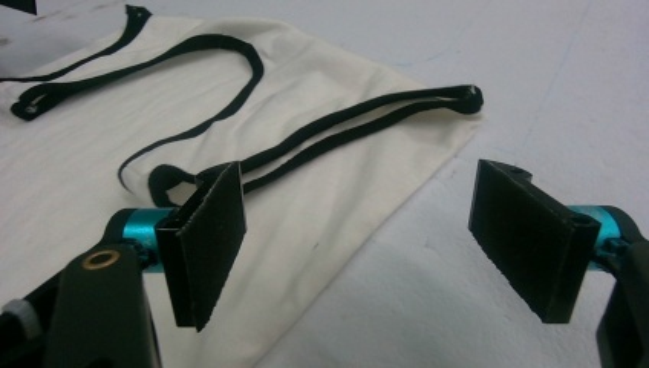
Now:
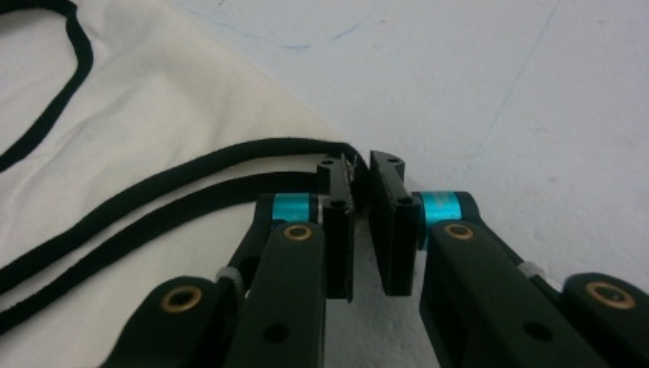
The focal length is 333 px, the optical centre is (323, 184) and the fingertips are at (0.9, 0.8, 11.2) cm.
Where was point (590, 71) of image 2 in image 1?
[602, 71]
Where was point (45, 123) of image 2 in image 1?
[241, 99]
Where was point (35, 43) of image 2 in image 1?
[217, 65]
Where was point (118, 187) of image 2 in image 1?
[306, 122]
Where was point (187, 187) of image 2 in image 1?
[354, 120]
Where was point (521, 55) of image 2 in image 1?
[555, 65]
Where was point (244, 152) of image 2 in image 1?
[393, 97]
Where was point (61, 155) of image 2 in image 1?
[259, 112]
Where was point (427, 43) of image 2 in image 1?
[491, 62]
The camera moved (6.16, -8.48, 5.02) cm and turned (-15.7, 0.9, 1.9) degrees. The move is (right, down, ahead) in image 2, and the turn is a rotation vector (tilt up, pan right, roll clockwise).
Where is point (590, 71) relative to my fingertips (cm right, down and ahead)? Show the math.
In image 1: (602, 71)
Lens distortion: small
Corrected for the turn = (602, 71) rotated by (15.7, -0.9, -1.9) degrees = (628, -53)
Shift in y = -53 - 71 = -124 px
Pixels from centre = -53 - 184 = -237 px
Depth = (focal length * move down - pixels from centre * move ahead) / shift = (333 * (-8.48) - (-237) * 5.02) / (-124) = (-2823.84 - (-1189.74)) / (-124) = -1634.1 / (-124) = 13.2 cm
Right of the camera = (x - centre x) * depth / focal length = (590 - 323) * 13.2 / 333 = 10.6 cm
Down from the camera = (y - centre y) * depth / focal length = (71 - 184) * 13.2 / 333 = -4.5 cm
Offset = (right, down, depth) - fingertips = (10.6, -4.5, 13.2) - (0.9, 0.8, 11.2) = (9.7, -5.3, 2.0) cm
Between the fingers? no
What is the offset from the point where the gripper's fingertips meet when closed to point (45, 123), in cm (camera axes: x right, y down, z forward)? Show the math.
In image 1: (241, 99)
Lens distortion: small
Corrected for the turn = (241, 99) rotated by (15.7, -0.9, -1.9) degrees = (221, -6)
Shift in x = 221 - 45 = 176 px
Pixels from centre = 221 - 323 = -102 px
Depth = (focal length * move right - pixels from centre * move ahead) / shift = (333 * 6.16 - (-102) * 5.02) / 176 = (2051.28 - (-512.04)) / 176 = 2563.32 / 176 = 14.6 cm
Right of the camera = (x - centre x) * depth / focal length = (45 - 323) * 14.6 / 333 = -12.2 cm
Down from the camera = (y - centre y) * depth / focal length = (123 - 184) * 14.6 / 333 = -2.7 cm
Offset = (right, down, depth) - fingertips = (-12.2, -2.7, 14.6) - (0.9, 0.8, 11.2) = (-13.1, -3.5, 3.4) cm
Between the fingers? no
